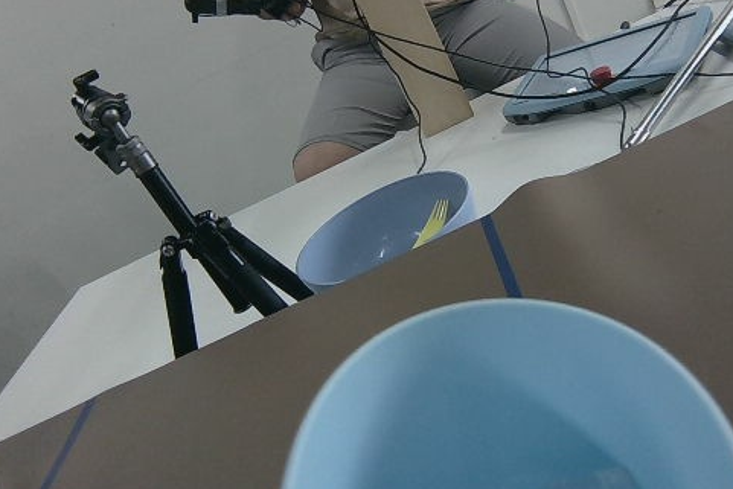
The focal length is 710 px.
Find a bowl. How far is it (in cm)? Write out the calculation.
Position in the image: (375, 229)
Endpoints: (295, 267), (467, 184)
Size in pixels = √((467 − 295)² + (267 − 184)²) = 191 px
True size ≈ 19.5 cm
Depth = focal length × true size ÷ size in pixels = 710 × 19.5 ÷ 191 = 72.5 cm
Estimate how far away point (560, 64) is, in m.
1.140
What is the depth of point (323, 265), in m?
0.749
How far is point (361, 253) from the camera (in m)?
0.782
